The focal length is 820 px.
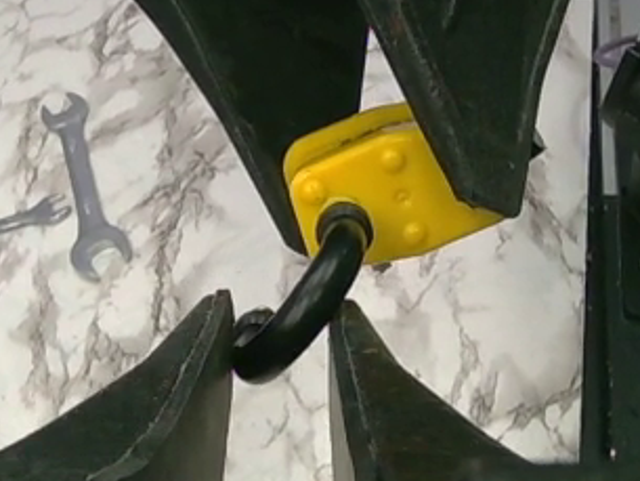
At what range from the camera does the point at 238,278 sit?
631 mm

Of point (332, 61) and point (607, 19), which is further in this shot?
point (607, 19)

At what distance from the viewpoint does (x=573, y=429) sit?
52.3 centimetres

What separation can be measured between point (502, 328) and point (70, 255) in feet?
1.14

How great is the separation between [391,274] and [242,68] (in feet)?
1.39

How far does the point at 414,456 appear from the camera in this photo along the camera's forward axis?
0.08m

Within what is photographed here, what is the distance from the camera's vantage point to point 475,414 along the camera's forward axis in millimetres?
538

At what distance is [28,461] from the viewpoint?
78 mm

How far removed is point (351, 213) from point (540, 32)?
0.05 meters

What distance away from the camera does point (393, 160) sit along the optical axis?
162 mm

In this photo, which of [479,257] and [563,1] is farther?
[479,257]

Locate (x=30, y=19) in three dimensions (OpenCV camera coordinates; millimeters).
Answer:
(-314, -239, 879)

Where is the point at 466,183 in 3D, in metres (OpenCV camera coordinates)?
(0.028, -0.011, 0.154)

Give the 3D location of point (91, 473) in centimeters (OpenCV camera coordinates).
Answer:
(-2.1, 2.1, 7.5)

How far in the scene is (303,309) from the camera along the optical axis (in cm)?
13.8

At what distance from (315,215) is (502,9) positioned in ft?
0.18

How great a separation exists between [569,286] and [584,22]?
292 mm

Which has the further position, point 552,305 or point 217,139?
point 217,139

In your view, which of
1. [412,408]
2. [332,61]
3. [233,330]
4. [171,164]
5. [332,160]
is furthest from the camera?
[171,164]

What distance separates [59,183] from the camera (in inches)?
28.37

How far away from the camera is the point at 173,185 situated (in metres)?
0.70

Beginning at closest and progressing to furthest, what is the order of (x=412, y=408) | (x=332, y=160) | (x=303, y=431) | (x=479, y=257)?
(x=412, y=408) < (x=332, y=160) < (x=303, y=431) < (x=479, y=257)

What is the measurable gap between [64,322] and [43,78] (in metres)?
0.30
